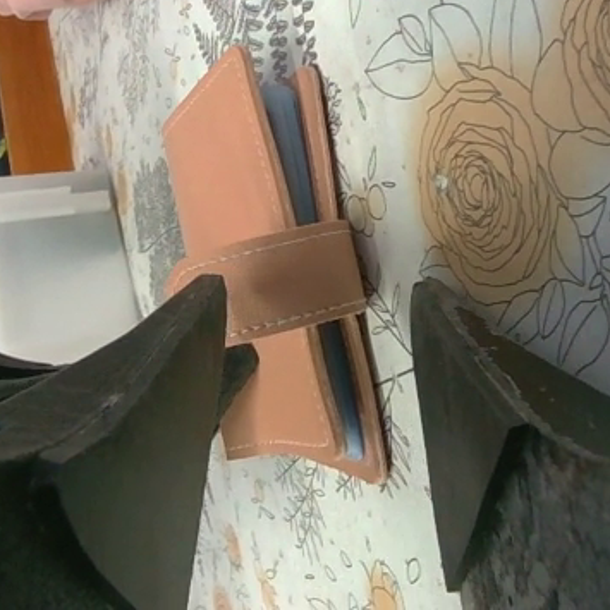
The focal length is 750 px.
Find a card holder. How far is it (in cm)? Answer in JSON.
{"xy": [286, 265], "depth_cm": 16.9}
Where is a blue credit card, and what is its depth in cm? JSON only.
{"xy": [280, 102], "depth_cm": 19.0}
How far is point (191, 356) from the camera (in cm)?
11.0
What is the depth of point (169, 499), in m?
0.098
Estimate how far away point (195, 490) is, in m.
0.117
